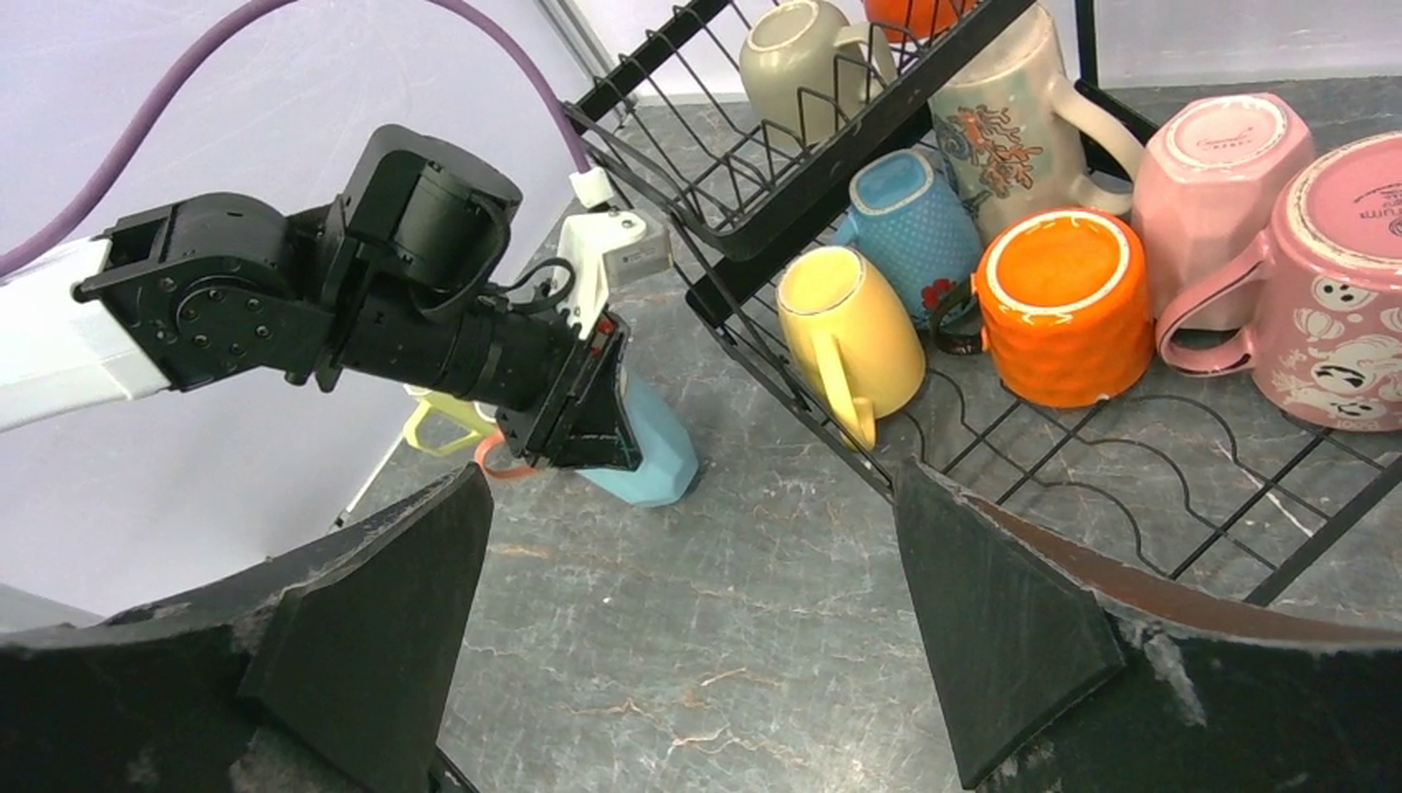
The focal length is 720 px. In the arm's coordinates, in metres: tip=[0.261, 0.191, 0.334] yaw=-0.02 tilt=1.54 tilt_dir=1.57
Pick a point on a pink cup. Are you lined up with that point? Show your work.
Pink cup: pixel (1316, 346)
Going straight down, the gripper lands at: (979, 753)
Gap right in the image ≈ 0.194 m
Gap up in the image ≈ 0.134 m
Image right, in the arm's axes = (cos(yaw), sin(yaw)) = (cos(-0.02), sin(-0.02)) = (1.000, -0.020)
Image up, in the arm's axes = (-sin(yaw), cos(yaw)) = (0.020, 1.000)
Move = gap right · image right + gap up · image up = 0.194 · (1.000, -0.020) + 0.134 · (0.020, 1.000) = (0.197, 0.130) m
New position = tip + move = (0.261, 0.191) + (0.197, 0.130) = (0.458, 0.321) m
Length of the move = √(0.197² + 0.130²) = 0.236 m
Lined up (within 0.02 m)? 0.236 ≥ 0.02, so no
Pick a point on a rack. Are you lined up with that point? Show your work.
Rack: pixel (1219, 508)
Going straight down, the gripper lands at: (979, 753)
Gap right in the image ≈ 0.151 m
Gap up in the image ≈ 0.107 m
Image right, in the arm's axes = (cos(yaw), sin(yaw)) = (cos(-0.02), sin(-0.02)) = (1.000, -0.020)
Image up, in the arm's axes = (-sin(yaw), cos(yaw)) = (0.020, 1.000)
Move = gap right · image right + gap up · image up = 0.151 · (1.000, -0.020) + 0.107 · (0.020, 1.000) = (0.153, 0.104) m
New position = tip + move = (0.261, 0.191) + (0.153, 0.104) = (0.414, 0.295) m
Length of the move = √(0.153² + 0.104²) = 0.185 m
Lined up (within 0.02 m)? 0.185 ≥ 0.02, so no
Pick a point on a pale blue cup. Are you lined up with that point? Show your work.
Pale blue cup: pixel (908, 227)
Going straight down, the gripper lands at: (979, 753)
Gap right in the image ≈ 0.041 m (as if seen from straight overhead; perspective puts the point's pixel left of the landing spot)
Gap up in the image ≈ 0.273 m
Image right, in the arm's axes = (cos(yaw), sin(yaw)) = (cos(-0.02), sin(-0.02)) = (1.000, -0.020)
Image up, in the arm's axes = (-sin(yaw), cos(yaw)) = (0.020, 1.000)
Move = gap right · image right + gap up · image up = 0.041 · (1.000, -0.020) + 0.273 · (0.020, 1.000) = (0.046, 0.272) m
New position = tip + move = (0.261, 0.191) + (0.046, 0.272) = (0.307, 0.463) m
Length of the move = √(0.046² + 0.272²) = 0.276 m
Lined up (within 0.02 m)? 0.276 ≥ 0.02, so no
